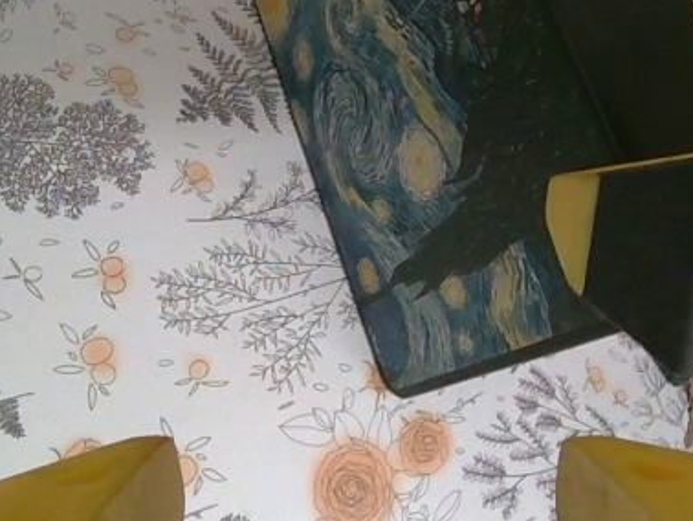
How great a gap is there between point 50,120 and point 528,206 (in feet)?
0.721

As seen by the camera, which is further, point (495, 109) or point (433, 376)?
point (433, 376)

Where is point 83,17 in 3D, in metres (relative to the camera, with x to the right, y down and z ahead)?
(-0.130, -0.120, 0.350)

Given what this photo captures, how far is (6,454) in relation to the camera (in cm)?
28.4

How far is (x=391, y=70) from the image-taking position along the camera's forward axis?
29.9 cm

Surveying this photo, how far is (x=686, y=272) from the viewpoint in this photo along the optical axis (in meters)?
0.174

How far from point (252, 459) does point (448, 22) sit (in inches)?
7.91

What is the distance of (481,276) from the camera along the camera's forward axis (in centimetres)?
27.6

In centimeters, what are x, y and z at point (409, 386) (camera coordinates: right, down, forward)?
(3.0, 5.8, 33.8)

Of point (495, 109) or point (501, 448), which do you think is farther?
point (501, 448)

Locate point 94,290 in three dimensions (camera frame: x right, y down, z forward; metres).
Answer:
(-0.108, 0.013, 0.315)

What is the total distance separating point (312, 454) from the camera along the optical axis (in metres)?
0.331

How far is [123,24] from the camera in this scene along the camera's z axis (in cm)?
35.7

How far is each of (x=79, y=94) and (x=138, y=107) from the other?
0.027 meters

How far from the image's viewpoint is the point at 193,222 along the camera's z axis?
341 mm

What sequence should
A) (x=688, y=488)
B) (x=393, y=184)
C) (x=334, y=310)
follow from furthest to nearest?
1. (x=334, y=310)
2. (x=393, y=184)
3. (x=688, y=488)

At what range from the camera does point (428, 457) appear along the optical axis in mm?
352

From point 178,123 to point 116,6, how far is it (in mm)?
70

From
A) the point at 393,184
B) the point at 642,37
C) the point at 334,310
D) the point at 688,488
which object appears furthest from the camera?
the point at 334,310

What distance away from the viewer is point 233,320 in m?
0.335

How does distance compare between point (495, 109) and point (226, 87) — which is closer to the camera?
point (495, 109)

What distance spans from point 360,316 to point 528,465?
0.118 meters

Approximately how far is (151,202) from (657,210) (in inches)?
9.17
